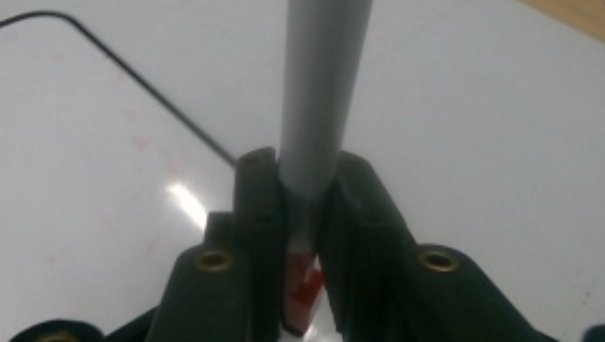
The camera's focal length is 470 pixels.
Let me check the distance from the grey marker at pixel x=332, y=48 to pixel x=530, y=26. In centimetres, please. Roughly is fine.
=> 24
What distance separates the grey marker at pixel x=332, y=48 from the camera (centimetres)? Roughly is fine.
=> 6
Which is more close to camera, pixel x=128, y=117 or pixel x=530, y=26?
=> pixel x=128, y=117
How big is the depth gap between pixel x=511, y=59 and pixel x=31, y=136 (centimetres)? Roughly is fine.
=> 8
